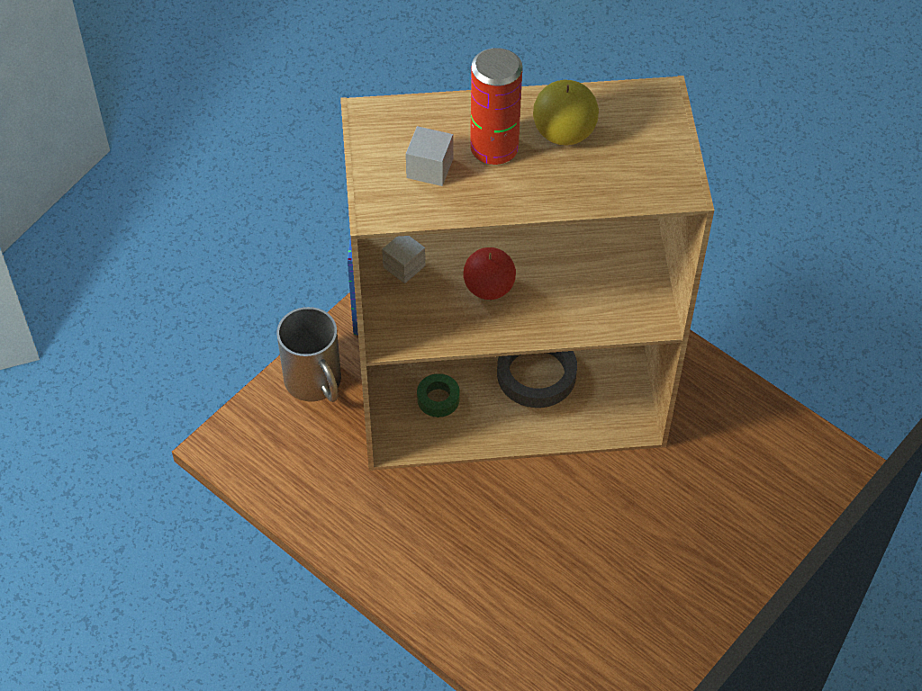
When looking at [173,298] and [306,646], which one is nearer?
[306,646]

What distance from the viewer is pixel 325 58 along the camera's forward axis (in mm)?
3712

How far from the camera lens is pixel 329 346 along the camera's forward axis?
218.8cm

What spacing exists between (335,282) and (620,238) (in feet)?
4.381

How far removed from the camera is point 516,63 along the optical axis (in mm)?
1762

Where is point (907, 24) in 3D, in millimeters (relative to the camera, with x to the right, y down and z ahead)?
(992, -714, 3781)

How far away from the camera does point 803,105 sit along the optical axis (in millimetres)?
3643

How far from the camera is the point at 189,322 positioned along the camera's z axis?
130.43 inches

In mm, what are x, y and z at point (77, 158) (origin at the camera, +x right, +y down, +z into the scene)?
(-782, -381, 3469)

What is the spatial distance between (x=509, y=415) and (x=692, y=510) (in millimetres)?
272

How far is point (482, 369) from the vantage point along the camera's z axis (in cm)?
229.2

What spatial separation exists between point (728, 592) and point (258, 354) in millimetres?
1394

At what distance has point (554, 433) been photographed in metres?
2.236

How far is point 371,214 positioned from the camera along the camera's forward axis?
1.819 meters

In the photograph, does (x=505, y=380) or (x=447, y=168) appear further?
(x=505, y=380)

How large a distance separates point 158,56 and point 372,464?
1793 millimetres

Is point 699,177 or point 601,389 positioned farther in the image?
point 601,389
